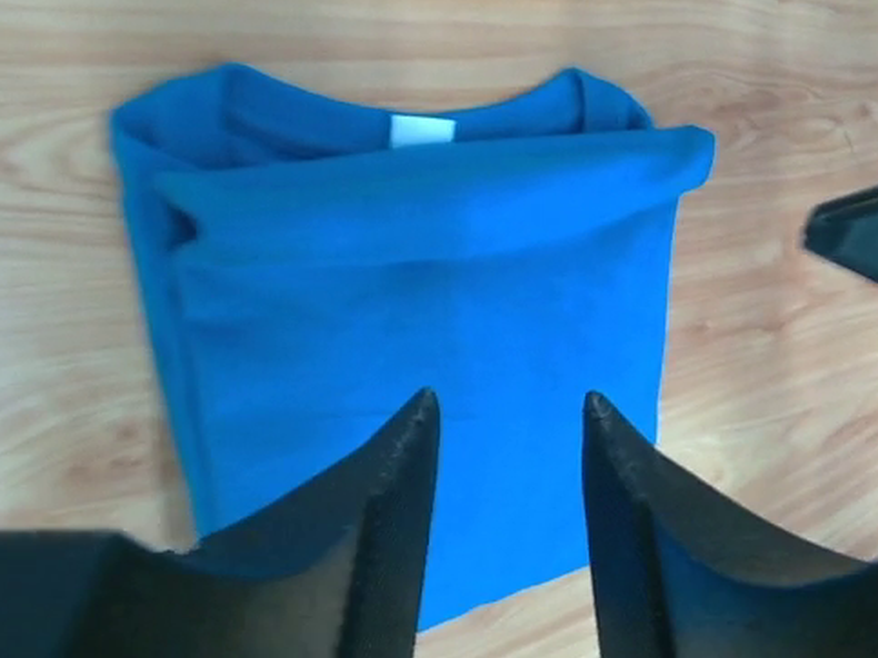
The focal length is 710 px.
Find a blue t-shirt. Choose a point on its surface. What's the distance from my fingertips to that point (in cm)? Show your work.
Where the fingertips would meet: pixel (508, 415), depth: about 14.9 cm
Blue t-shirt: pixel (333, 268), depth: about 24.8 cm
Forward = object depth - fingertip depth = 24.8 - 14.9 = 9.9 cm
Right of the fingertips: about -6.2 cm
Down from the fingertips: about -3.8 cm
Total distance = sqrt(forward^2 + right^2 + down^2) = sqrt(9.9^2 + (-6.2)^2 + (-3.8)^2) = 12.3 cm
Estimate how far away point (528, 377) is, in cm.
29.8
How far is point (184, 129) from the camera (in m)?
0.229
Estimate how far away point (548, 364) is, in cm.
30.4
